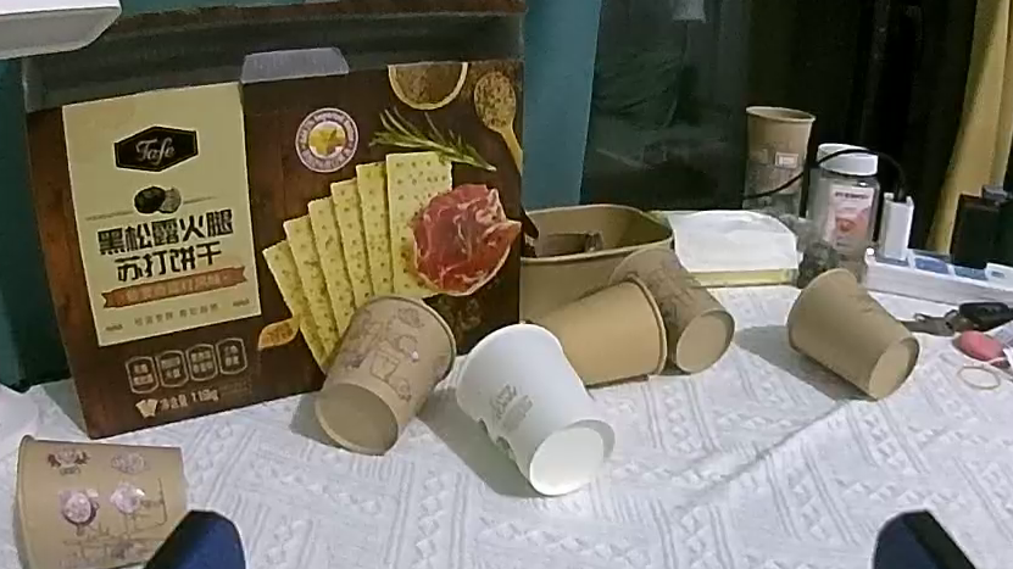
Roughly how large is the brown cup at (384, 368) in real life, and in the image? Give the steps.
True span ≈ 10.4 cm
Edge pixels: (335, 442), (426, 305)
Span in the image = √((426 − 335)² + (442 − 305)²) = 164 px
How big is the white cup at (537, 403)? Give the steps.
True span ≈ 9.9 cm
Edge pixels: (481, 342), (597, 470)
Span in the image = √((597 − 481)² + (470 − 342)²) = 173 px
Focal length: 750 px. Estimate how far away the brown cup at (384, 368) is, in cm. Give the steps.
Distance from the camera = focal length × true span / span in the image = 750 × 10.4 / 164 = 47.6 cm
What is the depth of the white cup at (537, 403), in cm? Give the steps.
Distance from the camera = focal length × true span / span in the image = 750 × 9.9 / 173 = 42.9 cm
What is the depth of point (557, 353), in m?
0.438
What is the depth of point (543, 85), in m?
0.621
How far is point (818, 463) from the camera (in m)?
0.437
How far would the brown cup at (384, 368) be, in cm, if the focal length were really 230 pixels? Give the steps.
Distance from the camera = focal length × true span / span in the image = 230 × 10.4 / 164 = 14.6 cm
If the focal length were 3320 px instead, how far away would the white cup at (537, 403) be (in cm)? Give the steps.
Distance from the camera = focal length × true span / span in the image = 3320 × 9.9 / 173 = 190.0 cm
